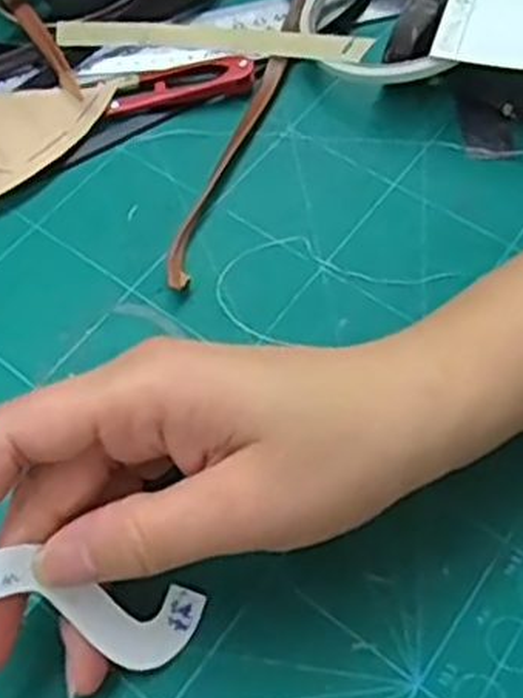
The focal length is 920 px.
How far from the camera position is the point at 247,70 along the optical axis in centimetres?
37.6

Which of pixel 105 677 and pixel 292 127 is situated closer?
pixel 105 677

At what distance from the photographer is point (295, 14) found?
0.398 m

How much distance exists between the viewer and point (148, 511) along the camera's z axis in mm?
242

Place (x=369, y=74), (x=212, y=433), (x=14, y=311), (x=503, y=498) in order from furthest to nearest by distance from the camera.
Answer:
(x=369, y=74)
(x=14, y=311)
(x=503, y=498)
(x=212, y=433)

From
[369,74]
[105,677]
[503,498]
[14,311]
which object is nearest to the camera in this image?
[105,677]

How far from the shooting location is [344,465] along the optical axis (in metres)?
0.241

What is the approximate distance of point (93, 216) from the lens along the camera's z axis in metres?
0.354

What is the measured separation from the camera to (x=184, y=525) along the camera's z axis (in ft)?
0.786

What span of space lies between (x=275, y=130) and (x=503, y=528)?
6.96 inches

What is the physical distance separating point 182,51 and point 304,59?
0.179ft

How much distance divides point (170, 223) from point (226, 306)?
0.143 feet

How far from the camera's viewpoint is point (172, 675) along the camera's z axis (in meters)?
0.275

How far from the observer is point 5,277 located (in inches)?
13.43

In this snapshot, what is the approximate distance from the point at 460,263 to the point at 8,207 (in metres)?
0.175

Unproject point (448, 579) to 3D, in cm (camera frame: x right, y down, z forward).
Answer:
(5.4, 6.7, 28.9)

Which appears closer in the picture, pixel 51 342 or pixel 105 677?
pixel 105 677

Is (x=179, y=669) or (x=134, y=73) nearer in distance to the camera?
(x=179, y=669)

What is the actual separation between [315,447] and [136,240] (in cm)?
13.9

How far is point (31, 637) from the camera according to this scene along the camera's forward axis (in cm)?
27.7

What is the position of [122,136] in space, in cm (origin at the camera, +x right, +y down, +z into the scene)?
(-5.8, -8.8, 37.4)

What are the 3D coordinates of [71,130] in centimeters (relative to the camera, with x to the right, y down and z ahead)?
(-7.8, -8.9, 36.7)

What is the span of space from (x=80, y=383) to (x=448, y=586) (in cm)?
12.7
